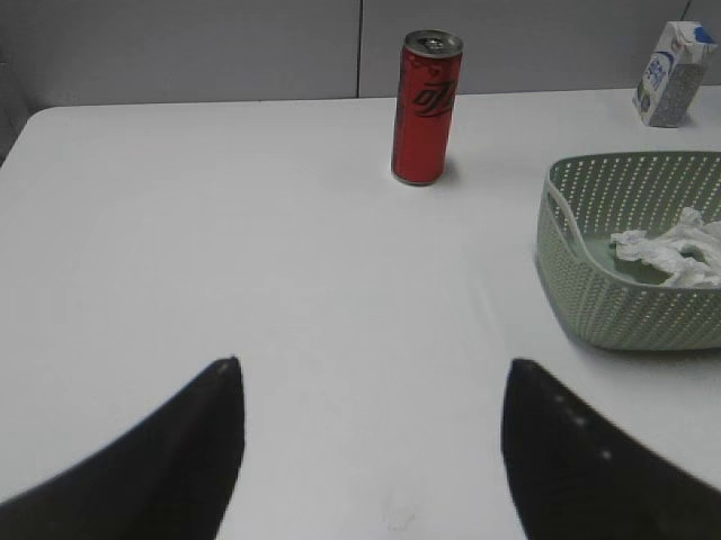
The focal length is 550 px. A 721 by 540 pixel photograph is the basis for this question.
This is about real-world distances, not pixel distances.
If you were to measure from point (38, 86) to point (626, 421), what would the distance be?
68.4 centimetres

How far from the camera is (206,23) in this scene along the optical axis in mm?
613

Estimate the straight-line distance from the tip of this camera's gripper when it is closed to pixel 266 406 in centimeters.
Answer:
28.7

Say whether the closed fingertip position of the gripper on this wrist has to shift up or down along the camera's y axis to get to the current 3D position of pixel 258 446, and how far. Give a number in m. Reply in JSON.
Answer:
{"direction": "down", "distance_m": 0.095}

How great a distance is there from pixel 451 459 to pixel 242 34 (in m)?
0.503

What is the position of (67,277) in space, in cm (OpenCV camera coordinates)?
(-24.9, 1.9, 46.7)

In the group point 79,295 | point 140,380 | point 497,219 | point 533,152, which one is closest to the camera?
point 140,380

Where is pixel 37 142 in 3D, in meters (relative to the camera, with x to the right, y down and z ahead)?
(-0.351, -0.121, 0.601)

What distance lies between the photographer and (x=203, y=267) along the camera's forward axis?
0.481 metres

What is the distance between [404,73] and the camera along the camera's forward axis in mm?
496

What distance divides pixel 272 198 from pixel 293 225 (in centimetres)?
4.6

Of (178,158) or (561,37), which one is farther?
(561,37)

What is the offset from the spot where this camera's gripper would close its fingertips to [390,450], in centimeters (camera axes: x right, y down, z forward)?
(1.5, 9.8, 24.9)

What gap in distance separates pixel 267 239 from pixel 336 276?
78 millimetres

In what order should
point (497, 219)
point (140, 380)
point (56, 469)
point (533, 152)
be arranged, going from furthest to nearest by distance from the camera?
point (533, 152)
point (497, 219)
point (140, 380)
point (56, 469)

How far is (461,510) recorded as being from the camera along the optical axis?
13.53 inches

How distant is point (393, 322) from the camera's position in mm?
446

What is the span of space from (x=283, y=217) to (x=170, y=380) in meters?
0.191

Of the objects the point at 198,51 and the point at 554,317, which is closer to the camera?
the point at 554,317

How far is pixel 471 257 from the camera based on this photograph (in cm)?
50.1

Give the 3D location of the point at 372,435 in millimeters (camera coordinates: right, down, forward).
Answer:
(6, 123, 376)

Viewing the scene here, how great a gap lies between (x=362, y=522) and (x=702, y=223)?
374 mm

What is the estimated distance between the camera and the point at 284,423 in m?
0.380

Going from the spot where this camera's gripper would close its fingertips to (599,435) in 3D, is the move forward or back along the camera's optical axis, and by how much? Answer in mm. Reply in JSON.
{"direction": "back", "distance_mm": 34}

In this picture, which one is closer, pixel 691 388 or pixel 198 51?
pixel 691 388

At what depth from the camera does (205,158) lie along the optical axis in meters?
0.592

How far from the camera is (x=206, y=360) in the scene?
414mm
